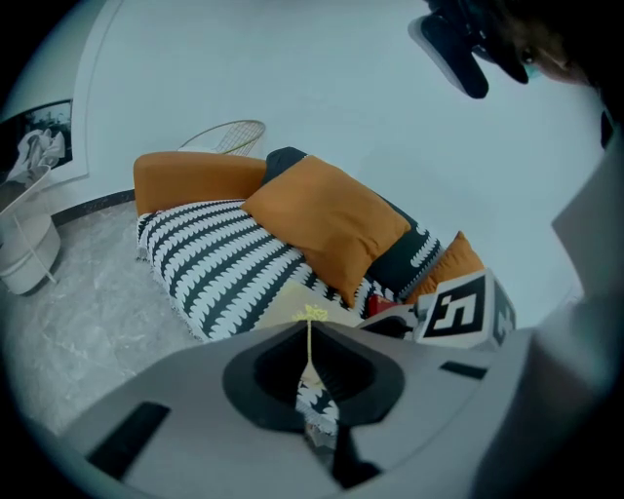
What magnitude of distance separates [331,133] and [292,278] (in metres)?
0.669

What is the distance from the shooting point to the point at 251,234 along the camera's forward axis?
0.438 metres

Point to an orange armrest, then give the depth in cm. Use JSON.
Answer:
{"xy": [191, 176], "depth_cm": 38.0}

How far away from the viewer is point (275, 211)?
445 mm

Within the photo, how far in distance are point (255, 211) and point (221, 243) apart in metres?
0.173

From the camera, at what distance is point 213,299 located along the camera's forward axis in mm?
249

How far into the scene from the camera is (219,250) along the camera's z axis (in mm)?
337

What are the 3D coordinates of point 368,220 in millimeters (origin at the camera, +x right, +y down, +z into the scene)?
(167, -86, 417)

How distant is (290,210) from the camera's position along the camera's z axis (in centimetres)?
43.2

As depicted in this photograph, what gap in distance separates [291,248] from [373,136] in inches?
23.31

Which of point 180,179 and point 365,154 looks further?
point 365,154

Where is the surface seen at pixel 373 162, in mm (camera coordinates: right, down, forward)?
(270, -380, 558)

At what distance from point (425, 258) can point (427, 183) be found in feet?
1.044

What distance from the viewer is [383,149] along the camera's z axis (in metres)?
0.523

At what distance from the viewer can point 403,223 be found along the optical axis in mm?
461

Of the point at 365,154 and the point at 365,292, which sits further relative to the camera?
the point at 365,154

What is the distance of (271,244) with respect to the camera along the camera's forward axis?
443 millimetres

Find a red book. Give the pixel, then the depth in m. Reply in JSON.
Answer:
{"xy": [374, 305], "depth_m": 0.390}
